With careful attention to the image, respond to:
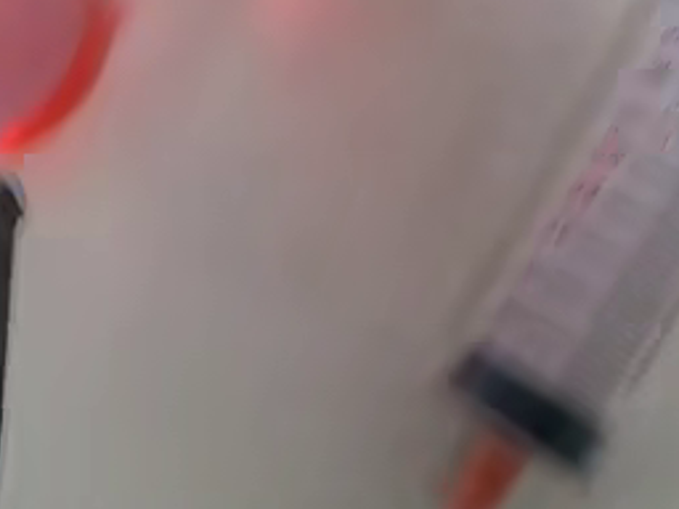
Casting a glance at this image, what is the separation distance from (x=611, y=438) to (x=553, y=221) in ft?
0.142

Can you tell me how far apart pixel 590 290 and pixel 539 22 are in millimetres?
58

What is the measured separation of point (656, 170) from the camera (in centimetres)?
21.9

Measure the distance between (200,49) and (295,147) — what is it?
32mm

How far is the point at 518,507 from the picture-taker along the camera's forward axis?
212 mm

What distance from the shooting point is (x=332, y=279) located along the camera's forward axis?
0.727 feet

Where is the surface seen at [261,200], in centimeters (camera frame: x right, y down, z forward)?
(-1.7, -1.2, 22.5)

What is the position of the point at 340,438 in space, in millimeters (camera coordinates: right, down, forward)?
(0, 36, 217)

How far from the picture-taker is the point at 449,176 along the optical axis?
0.730 feet

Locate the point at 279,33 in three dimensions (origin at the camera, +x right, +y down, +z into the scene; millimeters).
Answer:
(-13, -49, 230)

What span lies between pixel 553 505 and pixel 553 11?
10.1 cm

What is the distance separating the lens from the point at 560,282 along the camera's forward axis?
0.217 metres

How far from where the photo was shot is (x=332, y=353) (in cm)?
21.9

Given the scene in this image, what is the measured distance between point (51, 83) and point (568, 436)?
132mm

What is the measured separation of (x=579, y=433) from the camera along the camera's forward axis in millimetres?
213

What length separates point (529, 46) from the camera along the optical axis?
225 mm

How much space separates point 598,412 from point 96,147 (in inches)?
4.63

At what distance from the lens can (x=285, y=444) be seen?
0.217 metres
